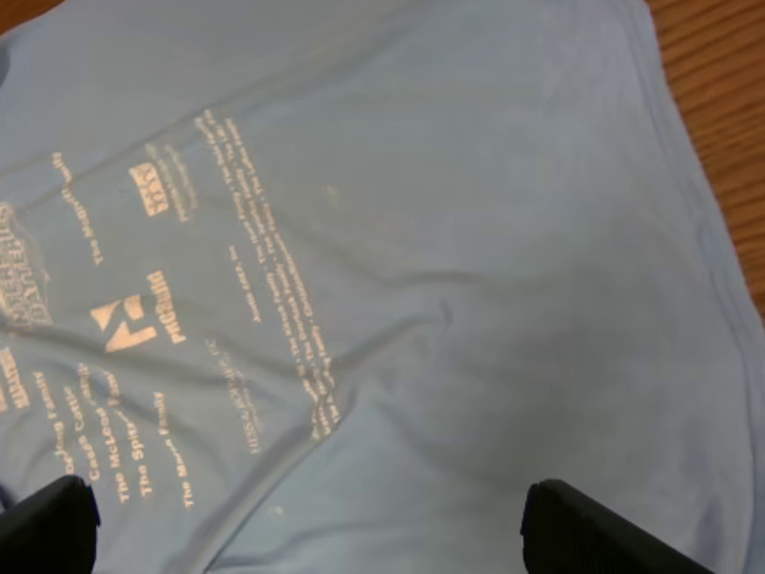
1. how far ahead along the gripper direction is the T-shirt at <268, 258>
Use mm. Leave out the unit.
287
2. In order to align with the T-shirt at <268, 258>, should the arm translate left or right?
left
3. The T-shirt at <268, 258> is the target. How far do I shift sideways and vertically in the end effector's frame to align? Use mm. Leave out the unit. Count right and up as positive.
(-29, -62)
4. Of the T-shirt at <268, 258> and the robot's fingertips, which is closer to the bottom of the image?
the robot's fingertips
